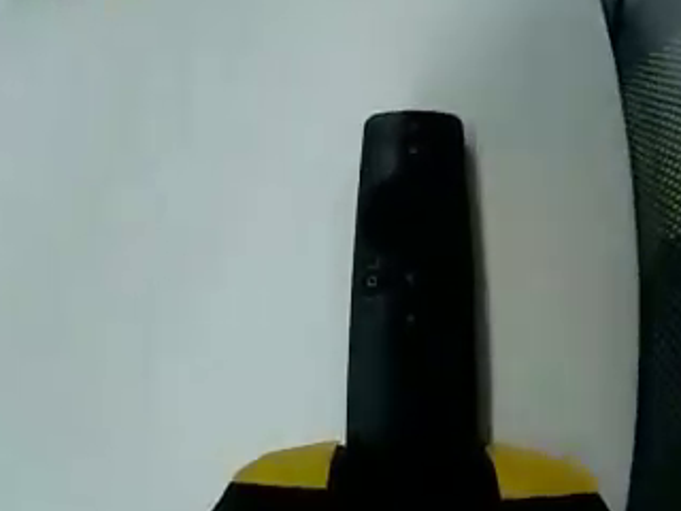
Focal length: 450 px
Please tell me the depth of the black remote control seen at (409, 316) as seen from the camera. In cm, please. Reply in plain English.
The black remote control seen at (409, 316) is at a depth of 12.0 centimeters.
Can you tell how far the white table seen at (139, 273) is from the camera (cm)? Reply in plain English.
The camera is separated from the white table seen at (139, 273) by 18.3 centimeters.
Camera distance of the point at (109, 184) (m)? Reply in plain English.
The camera is separated from the point at (109, 184) by 0.211 meters.
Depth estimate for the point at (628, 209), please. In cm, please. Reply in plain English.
The point at (628, 209) has a depth from the camera of 14.1 centimeters.
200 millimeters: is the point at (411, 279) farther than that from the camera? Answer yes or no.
No
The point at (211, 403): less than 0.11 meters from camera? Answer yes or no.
No
